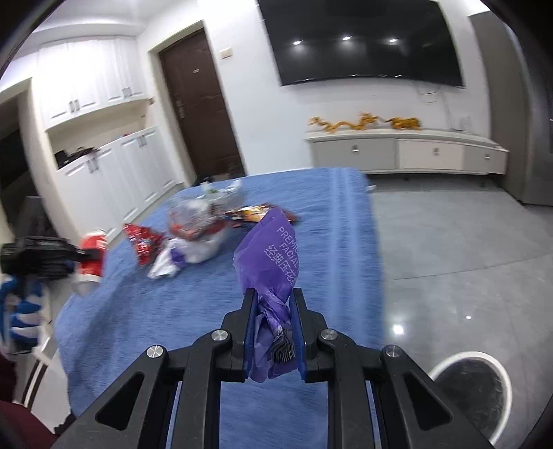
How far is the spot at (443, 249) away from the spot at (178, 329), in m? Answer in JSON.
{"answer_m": 1.09}
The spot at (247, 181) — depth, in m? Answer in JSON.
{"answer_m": 0.57}
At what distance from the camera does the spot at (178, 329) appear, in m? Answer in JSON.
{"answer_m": 0.22}
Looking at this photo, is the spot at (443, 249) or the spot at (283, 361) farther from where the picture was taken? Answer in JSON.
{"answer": "spot at (443, 249)"}
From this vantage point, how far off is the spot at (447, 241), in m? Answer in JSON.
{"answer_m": 0.81}
